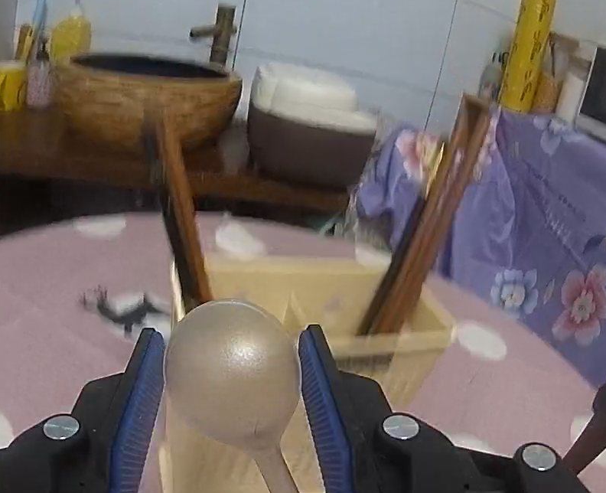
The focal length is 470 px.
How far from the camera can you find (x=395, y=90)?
1.279 metres

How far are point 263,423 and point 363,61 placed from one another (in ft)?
4.083

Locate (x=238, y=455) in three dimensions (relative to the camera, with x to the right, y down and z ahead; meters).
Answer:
(-0.032, 0.115, 0.237)

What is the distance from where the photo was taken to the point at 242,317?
0.417ft

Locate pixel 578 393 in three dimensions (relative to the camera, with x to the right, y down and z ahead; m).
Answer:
(0.330, 0.173, 0.466)

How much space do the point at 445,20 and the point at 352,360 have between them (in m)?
1.277

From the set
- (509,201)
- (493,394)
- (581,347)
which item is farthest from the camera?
(509,201)

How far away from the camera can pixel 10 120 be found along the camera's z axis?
2.711ft

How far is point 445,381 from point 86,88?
711 millimetres

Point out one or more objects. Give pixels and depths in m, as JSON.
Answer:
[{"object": "pale spoon", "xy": [231, 371], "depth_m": 0.119}]

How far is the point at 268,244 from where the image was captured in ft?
1.986

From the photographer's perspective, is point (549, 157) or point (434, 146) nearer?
point (434, 146)

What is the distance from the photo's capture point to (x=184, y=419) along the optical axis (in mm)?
120

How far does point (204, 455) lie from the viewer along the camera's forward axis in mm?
228

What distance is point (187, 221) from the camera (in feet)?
0.734

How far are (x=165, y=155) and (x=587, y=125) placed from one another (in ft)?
3.639

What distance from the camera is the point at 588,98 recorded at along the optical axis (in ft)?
3.171

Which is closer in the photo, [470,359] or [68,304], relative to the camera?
[68,304]
